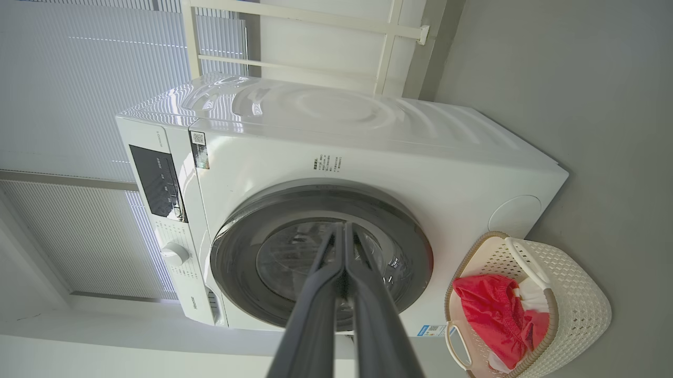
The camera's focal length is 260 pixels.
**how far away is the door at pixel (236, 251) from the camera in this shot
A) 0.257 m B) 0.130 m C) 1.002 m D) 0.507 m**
D

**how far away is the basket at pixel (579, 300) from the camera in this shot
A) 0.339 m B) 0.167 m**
A

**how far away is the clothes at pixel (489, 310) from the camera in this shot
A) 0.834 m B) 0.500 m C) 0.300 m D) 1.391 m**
B

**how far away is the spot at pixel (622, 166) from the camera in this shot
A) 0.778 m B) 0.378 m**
B

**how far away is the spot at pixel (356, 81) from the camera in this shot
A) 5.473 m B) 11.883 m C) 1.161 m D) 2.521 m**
C

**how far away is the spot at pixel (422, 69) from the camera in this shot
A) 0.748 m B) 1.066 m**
B

